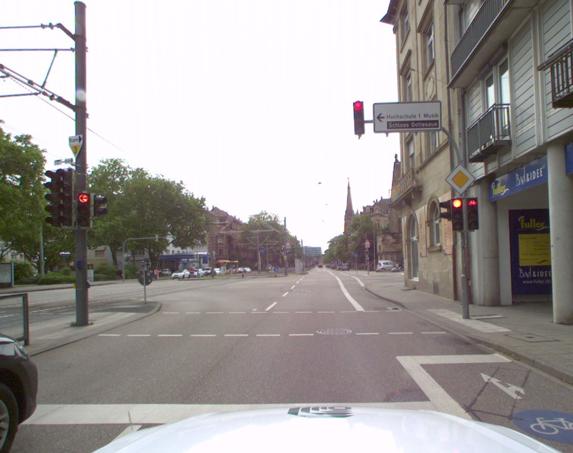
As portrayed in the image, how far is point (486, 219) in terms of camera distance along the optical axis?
1175 cm

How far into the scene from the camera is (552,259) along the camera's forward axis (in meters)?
8.13

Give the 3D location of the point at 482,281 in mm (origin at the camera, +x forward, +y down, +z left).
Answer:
(11711, 1723, -6170)

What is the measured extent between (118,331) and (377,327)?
583cm

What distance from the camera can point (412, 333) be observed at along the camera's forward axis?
7.68 m

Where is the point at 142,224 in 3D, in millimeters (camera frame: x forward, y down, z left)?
(71038, -141, 25189)

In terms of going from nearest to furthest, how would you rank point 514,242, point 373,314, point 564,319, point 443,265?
point 564,319 → point 373,314 → point 514,242 → point 443,265

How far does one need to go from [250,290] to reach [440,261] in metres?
11.8

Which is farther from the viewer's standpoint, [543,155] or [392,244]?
[392,244]

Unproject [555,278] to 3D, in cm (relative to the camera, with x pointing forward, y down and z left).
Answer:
(802, 112, -589)

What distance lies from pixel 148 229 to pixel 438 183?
62.2 meters

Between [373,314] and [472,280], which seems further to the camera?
[472,280]

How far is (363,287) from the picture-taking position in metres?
24.5

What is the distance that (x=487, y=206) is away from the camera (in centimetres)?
1175

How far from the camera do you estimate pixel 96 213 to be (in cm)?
1001

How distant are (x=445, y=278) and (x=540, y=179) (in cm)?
597

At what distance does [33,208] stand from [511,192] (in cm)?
4410

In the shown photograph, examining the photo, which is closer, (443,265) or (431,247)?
(443,265)

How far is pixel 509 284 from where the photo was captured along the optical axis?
11.6m

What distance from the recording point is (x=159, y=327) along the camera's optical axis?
9369 millimetres

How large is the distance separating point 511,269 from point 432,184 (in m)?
5.12

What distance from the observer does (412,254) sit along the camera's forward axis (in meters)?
20.5

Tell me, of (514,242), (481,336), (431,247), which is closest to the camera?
(481,336)
